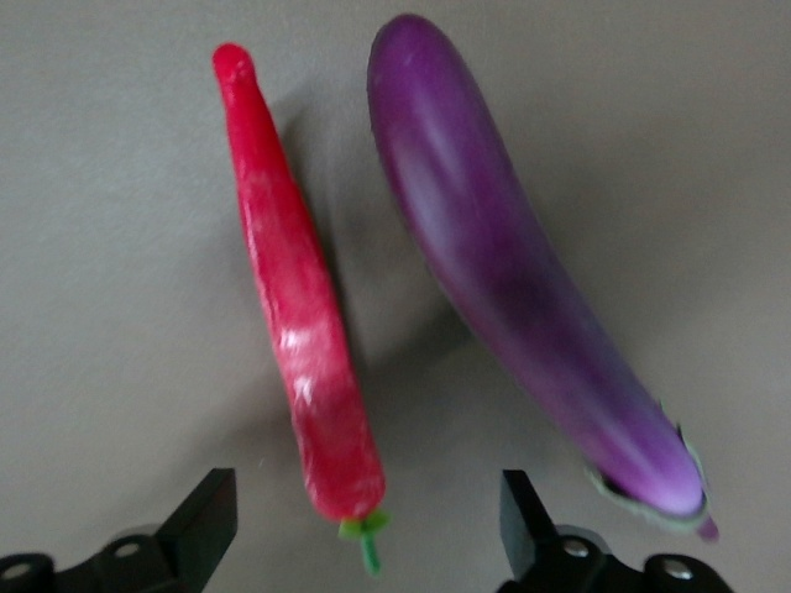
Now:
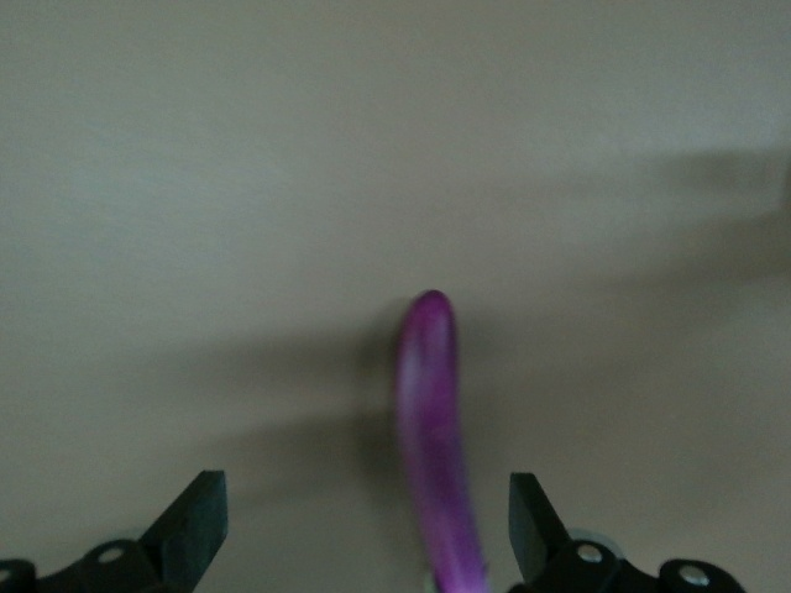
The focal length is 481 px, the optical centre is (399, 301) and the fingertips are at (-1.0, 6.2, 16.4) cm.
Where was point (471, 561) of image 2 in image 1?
[656, 433]
